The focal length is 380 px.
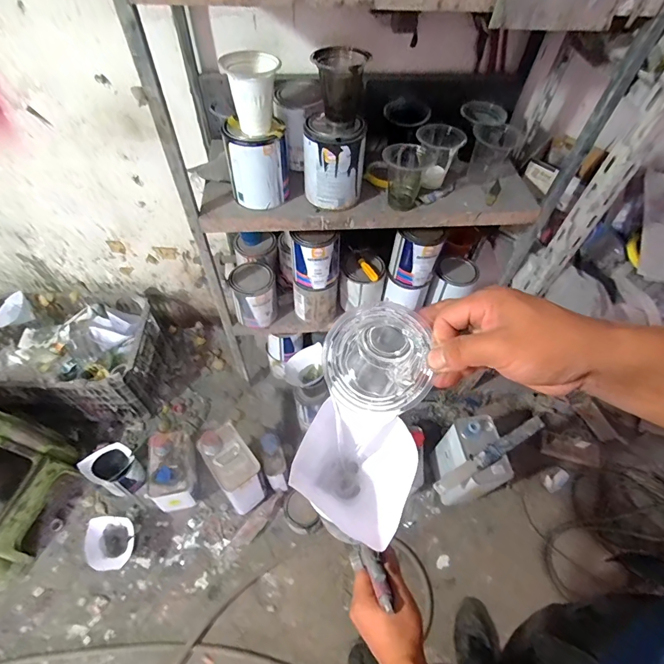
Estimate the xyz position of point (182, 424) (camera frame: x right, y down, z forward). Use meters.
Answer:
(-0.509, 0.317, 1.311)

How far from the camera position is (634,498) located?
50.12 inches

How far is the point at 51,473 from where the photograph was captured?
1.078 meters

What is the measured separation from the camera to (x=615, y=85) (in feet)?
1.869

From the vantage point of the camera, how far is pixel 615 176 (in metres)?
0.628

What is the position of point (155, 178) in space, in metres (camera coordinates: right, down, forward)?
(-0.463, -0.402, 1.011)

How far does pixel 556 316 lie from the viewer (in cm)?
25.0

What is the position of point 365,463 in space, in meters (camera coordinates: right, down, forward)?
(0.034, 0.134, 0.392)

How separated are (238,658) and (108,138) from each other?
1.322 metres

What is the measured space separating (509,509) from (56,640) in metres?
1.293

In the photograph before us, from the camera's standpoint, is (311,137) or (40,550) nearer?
(311,137)

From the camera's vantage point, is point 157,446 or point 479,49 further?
point 157,446

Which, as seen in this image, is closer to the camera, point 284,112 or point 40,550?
point 284,112

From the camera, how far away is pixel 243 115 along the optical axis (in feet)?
2.044

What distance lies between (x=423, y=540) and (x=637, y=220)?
1.032m

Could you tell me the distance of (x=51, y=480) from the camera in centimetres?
109.7

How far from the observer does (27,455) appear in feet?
3.348

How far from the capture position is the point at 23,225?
3.670 feet

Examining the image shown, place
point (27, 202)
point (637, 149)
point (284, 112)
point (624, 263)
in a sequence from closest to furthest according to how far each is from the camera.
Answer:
point (637, 149)
point (284, 112)
point (624, 263)
point (27, 202)

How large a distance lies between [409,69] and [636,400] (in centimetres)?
83.5

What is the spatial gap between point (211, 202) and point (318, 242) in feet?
0.723

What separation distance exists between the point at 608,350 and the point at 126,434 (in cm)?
142.0

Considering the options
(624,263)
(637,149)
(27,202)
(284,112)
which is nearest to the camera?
(637,149)
